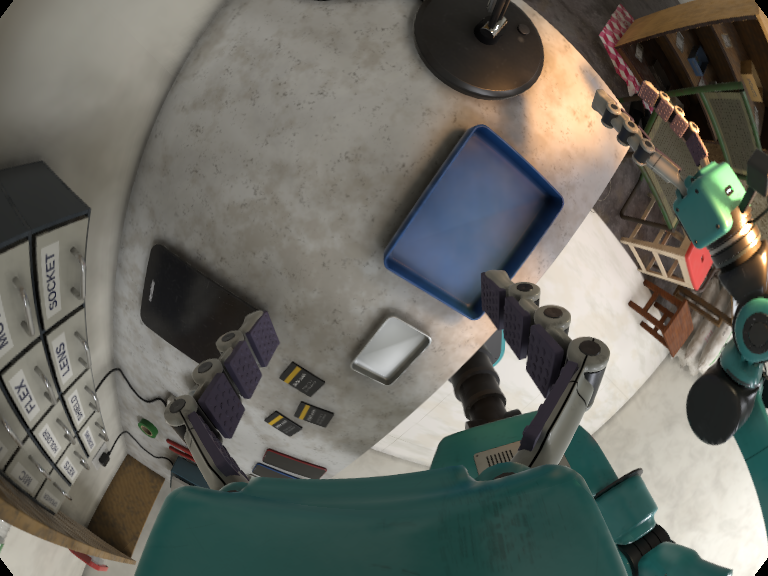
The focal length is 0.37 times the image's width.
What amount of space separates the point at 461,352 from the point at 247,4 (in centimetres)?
59.7

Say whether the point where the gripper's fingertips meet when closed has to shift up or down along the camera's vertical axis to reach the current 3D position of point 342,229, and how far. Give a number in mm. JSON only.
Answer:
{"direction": "up", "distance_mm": 83}

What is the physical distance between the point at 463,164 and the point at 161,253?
1.410 feet

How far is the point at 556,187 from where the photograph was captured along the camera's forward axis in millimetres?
317

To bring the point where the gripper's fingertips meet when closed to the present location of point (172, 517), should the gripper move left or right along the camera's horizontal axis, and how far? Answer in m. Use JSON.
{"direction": "left", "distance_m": 0.034}

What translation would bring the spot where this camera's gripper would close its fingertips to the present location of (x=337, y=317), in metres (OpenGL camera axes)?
(-0.059, -0.029, -0.238)

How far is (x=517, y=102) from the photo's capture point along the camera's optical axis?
0.895 ft

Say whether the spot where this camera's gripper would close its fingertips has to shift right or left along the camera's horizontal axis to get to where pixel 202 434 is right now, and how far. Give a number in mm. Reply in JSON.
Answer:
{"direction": "left", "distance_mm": 52}

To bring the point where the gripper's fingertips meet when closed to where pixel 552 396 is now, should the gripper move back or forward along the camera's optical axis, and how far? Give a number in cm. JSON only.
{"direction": "back", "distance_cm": 8.8}

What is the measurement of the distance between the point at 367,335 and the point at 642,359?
2493 mm

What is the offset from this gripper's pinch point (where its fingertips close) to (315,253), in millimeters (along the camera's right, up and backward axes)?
(-82, 55, -200)

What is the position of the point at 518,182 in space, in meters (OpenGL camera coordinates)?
(0.170, 0.133, -0.313)

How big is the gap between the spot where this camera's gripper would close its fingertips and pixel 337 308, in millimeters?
240

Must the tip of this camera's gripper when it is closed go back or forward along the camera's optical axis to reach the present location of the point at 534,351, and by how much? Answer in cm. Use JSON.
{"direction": "back", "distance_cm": 5.8}

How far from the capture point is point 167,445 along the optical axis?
0.556 m

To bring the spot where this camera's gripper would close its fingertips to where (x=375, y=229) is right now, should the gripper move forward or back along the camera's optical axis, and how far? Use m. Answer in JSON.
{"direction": "forward", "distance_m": 0.190}

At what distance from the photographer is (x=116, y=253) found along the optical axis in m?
0.333

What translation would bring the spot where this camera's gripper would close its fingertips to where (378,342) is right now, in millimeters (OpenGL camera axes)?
(-3, -67, -254)

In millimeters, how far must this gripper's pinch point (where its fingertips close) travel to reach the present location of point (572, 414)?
108

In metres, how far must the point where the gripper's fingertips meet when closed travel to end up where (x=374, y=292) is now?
0.224
